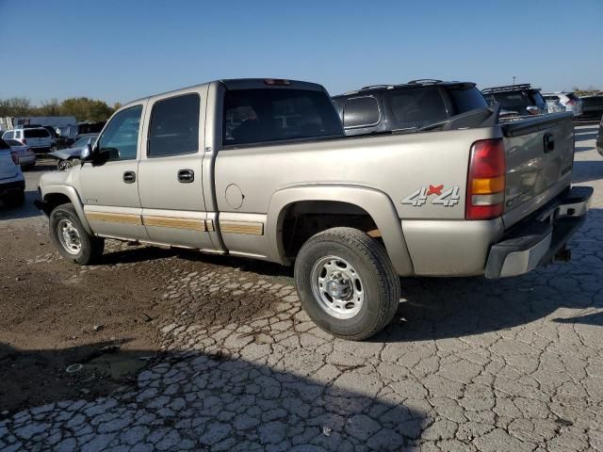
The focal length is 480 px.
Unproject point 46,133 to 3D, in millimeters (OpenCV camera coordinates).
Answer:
(-13898, -5061, 25922)

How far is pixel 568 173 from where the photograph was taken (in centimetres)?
401

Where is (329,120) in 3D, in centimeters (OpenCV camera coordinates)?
(30, -114, 510)

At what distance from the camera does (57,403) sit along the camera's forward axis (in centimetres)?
299

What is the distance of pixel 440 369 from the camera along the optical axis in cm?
305

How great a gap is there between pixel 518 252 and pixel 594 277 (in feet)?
6.63

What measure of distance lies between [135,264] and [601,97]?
23.5 meters

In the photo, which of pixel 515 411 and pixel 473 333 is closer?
pixel 515 411

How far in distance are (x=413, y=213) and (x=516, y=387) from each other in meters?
1.19

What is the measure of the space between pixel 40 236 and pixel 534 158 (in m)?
7.73

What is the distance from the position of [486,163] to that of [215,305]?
8.91 ft

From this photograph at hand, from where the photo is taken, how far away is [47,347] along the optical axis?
380 centimetres

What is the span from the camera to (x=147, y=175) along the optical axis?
459 cm

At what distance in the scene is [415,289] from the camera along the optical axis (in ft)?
14.3

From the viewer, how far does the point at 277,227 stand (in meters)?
3.70

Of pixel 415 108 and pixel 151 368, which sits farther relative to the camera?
pixel 415 108

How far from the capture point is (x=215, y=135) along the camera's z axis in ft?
13.3

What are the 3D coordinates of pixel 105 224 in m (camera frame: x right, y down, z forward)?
(-2.18, -0.02, 5.31)

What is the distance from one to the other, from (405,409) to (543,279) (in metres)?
2.41

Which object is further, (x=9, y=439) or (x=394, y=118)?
(x=394, y=118)

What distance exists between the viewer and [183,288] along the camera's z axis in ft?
16.1

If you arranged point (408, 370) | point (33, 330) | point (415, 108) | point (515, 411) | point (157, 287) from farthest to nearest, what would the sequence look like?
1. point (415, 108)
2. point (157, 287)
3. point (33, 330)
4. point (408, 370)
5. point (515, 411)

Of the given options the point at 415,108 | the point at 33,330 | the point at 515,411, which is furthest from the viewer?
the point at 415,108
